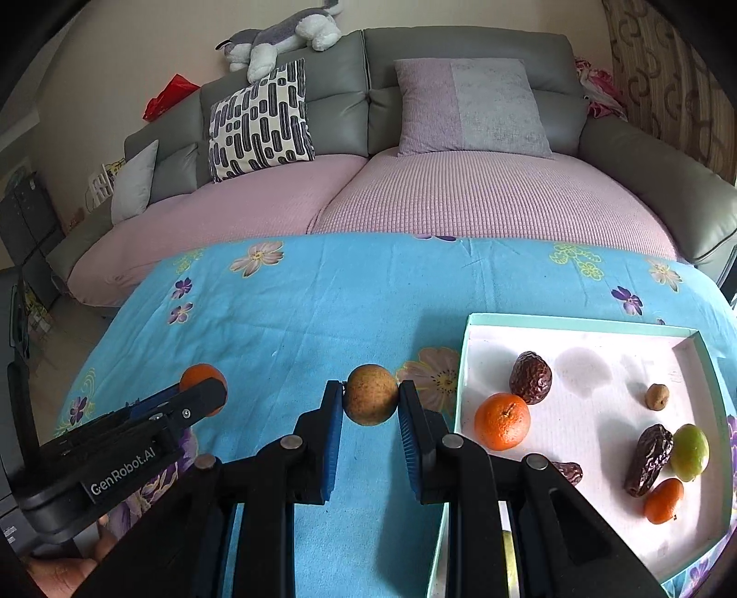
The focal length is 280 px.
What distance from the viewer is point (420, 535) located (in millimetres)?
136

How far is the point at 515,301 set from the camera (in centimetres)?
25.0

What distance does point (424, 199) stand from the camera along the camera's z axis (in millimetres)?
427

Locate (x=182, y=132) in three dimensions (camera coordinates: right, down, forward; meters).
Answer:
(-0.871, -0.869, 0.906)

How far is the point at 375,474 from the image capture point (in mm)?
171

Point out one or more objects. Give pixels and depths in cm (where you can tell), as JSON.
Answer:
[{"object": "small brown nut", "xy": [656, 395]}, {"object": "patterned cushion", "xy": [260, 122], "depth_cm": 66.3}, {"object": "lilac cushion", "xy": [469, 107], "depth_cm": 51.7}, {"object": "tangerine", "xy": [501, 419], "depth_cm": 15.0}, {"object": "round tan-brown fruit", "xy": [371, 399], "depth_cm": 10.8}, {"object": "plush toy", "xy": [281, 34]}]

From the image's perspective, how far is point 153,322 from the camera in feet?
1.063

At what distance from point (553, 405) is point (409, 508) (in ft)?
0.427

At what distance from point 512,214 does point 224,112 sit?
93.7 cm

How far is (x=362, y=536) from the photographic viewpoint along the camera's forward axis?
141 mm

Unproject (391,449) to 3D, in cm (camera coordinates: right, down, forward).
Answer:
(1.7, 9.3, 18.2)

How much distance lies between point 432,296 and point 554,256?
0.173 m

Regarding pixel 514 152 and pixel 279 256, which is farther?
pixel 514 152

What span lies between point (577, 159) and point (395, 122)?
1.840 ft

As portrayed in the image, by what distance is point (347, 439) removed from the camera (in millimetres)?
192

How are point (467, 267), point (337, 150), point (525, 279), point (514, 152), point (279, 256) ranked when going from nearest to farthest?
1. point (525, 279)
2. point (467, 267)
3. point (279, 256)
4. point (514, 152)
5. point (337, 150)

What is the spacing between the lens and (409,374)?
0.223 m

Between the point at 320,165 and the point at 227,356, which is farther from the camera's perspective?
the point at 320,165
